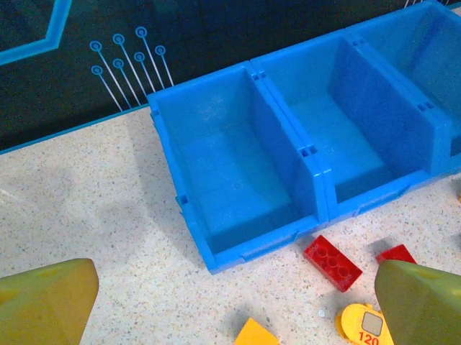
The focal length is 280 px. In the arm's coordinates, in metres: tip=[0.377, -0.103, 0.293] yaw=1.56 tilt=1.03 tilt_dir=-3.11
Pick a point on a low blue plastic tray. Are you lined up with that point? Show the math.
Low blue plastic tray: pixel (287, 143)
Spot straight below the gripper: (252, 323)
Error right in the image ≈ 0.049 m
Error up in the image ≈ 0.191 m
Image right, in the arm's axes = (cos(yaw), sin(yaw)) = (cos(1.56), sin(1.56)) = (0.011, 1.000)
Image up, in the arm's axes = (-sin(yaw), cos(yaw)) = (-1.000, 0.011)
Move = error right × image right + error up × image up = 0.049 × (0.011, 1.000) + 0.191 × (-1.000, 0.011) = (-0.190, 0.051) m
New position = tip + move = (0.377, -0.103) + (-0.190, 0.051) = (0.187, -0.052) m
Length of the move = √((-0.190)² + 0.051²) = 0.197 m
Lined up (within 0.02 m)? 0.197 ≥ 0.02, so no
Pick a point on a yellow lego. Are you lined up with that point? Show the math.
Yellow lego: pixel (253, 334)
Spot straight below the gripper: (252, 323)
Error right in the image ≈ 0.001 m
Error up in the image ≈ -0.010 m
Image right, in the arm's axes = (cos(yaw), sin(yaw)) = (cos(1.56), sin(1.56)) = (0.011, 1.000)
Image up, in the arm's axes = (-sin(yaw), cos(yaw)) = (-1.000, 0.011)
Move = error right × image right + error up × image up = 0.001 × (0.011, 1.000) + (-0.010) × (-1.000, 0.011) = (0.010, 0.001) m
New position = tip + move = (0.377, -0.103) + (0.010, 0.001) = (0.387, -0.102) m
Length of the move = √(0.010² + 0.001²) = 0.010 m
Lined up (within 0.02 m)? 0.010 < 0.02, so yes
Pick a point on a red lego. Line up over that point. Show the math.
Red lego: pixel (324, 255)
Spot straight below the gripper: (252, 323)
Error right in the image ≈ 0.091 m
Error up in the image ≈ 0.076 m
Image right, in the arm's axes = (cos(yaw), sin(yaw)) = (cos(1.56), sin(1.56)) = (0.011, 1.000)
Image up, in the arm's axes = (-sin(yaw), cos(yaw)) = (-1.000, 0.011)
Move = error right × image right + error up × image up = 0.091 × (0.011, 1.000) + 0.076 × (-1.000, 0.011) = (-0.075, 0.092) m
New position = tip + move = (0.377, -0.103) + (-0.075, 0.092) = (0.302, -0.011) m
Length of the move = √((-0.075)² + 0.092²) = 0.119 m
Lined up before the move (within 0.02 m)? 0.119 ≥ 0.02, so no
